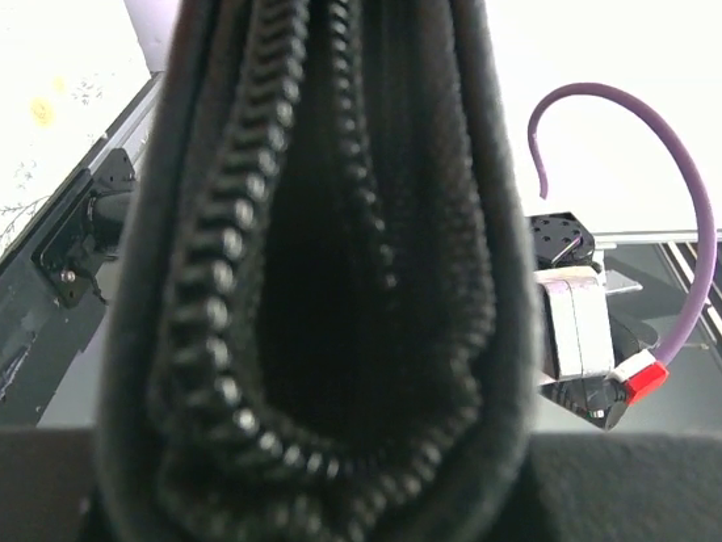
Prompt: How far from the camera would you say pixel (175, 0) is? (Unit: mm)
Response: The camera is 650 mm from pixel (175, 0).

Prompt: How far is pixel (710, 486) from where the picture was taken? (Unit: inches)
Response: That's 1.3 in.

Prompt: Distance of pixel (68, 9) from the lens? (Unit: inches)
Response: 19.8 in.

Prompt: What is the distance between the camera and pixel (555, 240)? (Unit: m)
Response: The camera is 0.362 m from pixel (555, 240).

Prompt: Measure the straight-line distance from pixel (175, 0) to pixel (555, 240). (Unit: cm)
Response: I get 57.4 cm.

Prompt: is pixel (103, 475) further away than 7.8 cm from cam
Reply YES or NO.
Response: NO

